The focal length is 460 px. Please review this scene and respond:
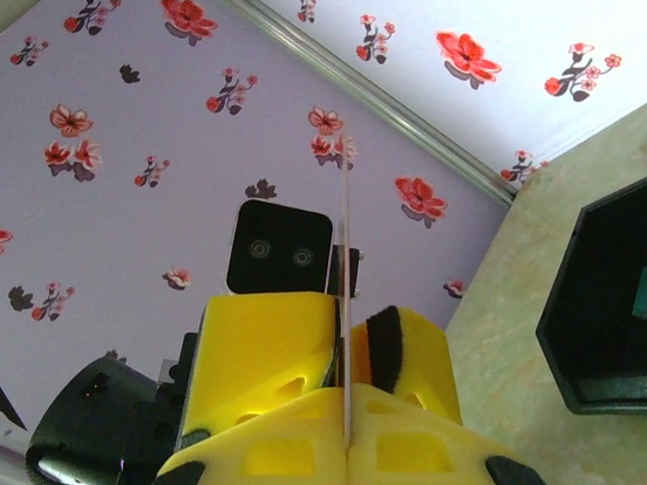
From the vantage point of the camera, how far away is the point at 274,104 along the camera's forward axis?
0.880m

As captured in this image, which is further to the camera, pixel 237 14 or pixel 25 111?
pixel 237 14

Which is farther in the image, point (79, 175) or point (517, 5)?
point (79, 175)

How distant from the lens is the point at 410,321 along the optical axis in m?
0.104

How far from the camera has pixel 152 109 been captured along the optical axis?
82.7cm

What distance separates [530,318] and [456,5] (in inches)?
18.43

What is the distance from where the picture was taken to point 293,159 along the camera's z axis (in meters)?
0.863

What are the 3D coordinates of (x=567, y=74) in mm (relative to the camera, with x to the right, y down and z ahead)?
(359, -247, 650)

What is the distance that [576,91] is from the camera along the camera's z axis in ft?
2.180

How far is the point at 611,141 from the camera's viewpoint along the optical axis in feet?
2.079

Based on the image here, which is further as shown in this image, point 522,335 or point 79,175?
point 79,175

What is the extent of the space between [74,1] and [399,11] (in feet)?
1.973

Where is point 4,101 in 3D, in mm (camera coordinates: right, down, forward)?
(-543, -240, 777)

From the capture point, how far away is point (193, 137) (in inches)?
32.73

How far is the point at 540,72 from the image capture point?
0.674 m

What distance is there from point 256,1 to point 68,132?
43.6 centimetres

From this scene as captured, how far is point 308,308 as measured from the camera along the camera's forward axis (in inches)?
3.93

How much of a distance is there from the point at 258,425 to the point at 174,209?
0.768m

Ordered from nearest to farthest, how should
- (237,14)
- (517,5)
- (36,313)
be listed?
(517,5)
(36,313)
(237,14)

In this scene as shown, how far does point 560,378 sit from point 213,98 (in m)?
0.742

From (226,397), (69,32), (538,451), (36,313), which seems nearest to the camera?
(226,397)

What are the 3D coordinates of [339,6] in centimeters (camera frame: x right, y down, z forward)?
(2.8, -42.5, 80.6)

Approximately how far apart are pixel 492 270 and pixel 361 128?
382mm
